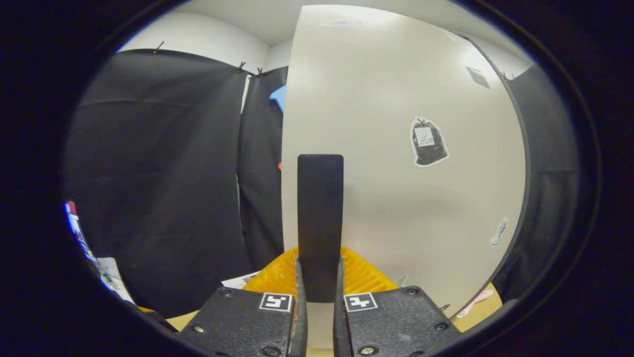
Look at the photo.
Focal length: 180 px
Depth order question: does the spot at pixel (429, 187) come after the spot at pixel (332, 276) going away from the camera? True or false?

true

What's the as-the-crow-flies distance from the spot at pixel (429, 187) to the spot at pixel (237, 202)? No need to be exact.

0.99 meters

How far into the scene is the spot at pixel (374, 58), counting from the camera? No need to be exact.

0.15 meters

